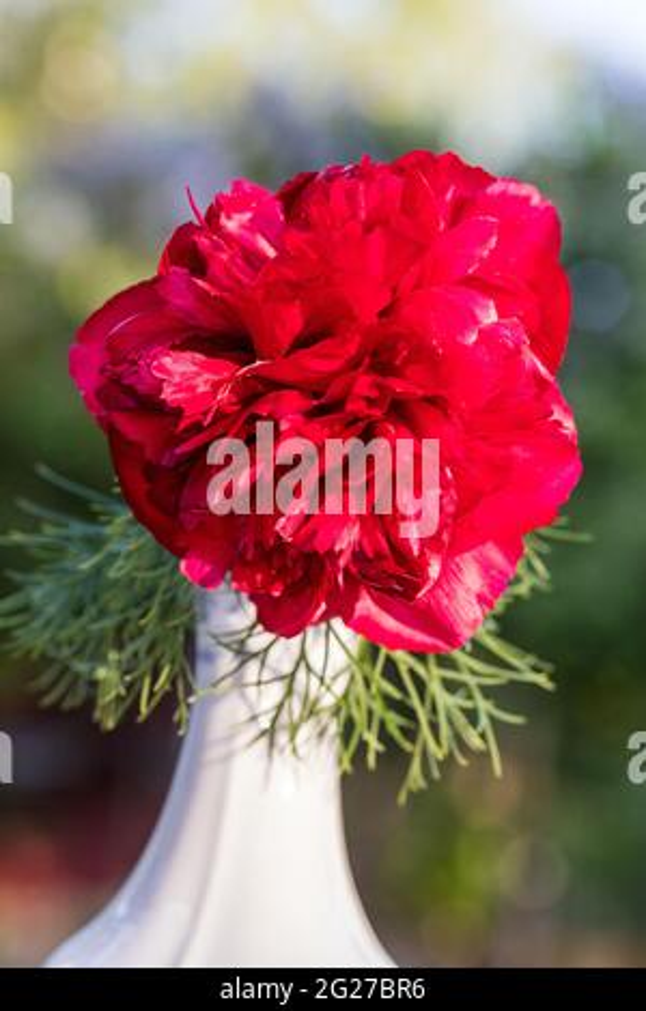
* **estimated depth of the red peony flower:** 14.0 inches
* **Euclidean point column 248, row 261–the white ceramic vase at column 240, row 848:** 5.0 inches
* **lens-to-point column 272, row 704 distance:** 16.1 inches
